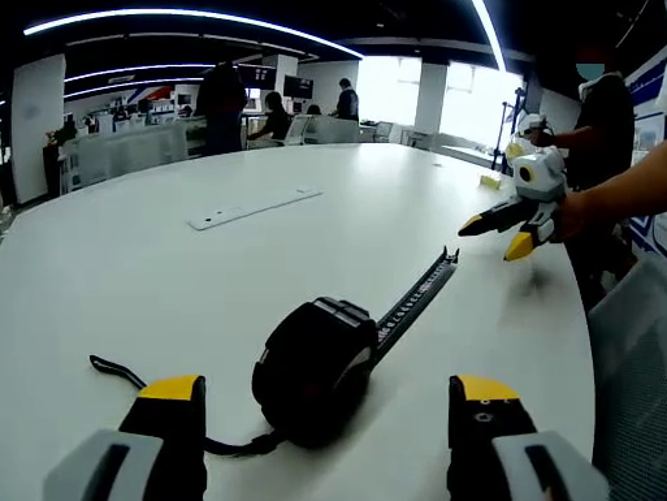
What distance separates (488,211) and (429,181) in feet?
1.75

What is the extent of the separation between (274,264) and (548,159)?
1.350ft

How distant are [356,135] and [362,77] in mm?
5400

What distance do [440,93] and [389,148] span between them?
4802 millimetres

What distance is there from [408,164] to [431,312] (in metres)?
1.01

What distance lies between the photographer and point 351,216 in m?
0.50

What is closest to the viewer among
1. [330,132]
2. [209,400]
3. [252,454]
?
[252,454]

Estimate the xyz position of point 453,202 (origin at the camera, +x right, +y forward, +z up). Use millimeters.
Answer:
(324, 687, 132)

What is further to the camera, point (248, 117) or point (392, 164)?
point (248, 117)

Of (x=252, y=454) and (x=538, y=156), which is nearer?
(x=252, y=454)

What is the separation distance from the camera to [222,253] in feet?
1.13

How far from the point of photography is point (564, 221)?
302mm

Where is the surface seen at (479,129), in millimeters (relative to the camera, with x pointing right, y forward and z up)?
(2954, 4624, 2486)

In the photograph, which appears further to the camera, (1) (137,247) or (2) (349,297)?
(1) (137,247)

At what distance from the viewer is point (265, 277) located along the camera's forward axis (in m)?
0.31

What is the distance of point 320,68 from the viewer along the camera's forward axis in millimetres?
6198

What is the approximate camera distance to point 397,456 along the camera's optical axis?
141mm

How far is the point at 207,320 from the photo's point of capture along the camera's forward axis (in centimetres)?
23.5

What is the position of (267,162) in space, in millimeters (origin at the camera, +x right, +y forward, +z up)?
(-224, 870, 297)

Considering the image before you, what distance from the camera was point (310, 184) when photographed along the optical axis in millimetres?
668

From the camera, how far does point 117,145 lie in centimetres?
68.0

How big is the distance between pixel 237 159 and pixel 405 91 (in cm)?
595.4

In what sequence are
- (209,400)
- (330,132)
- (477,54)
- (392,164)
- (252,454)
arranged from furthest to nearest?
(477,54), (330,132), (392,164), (209,400), (252,454)
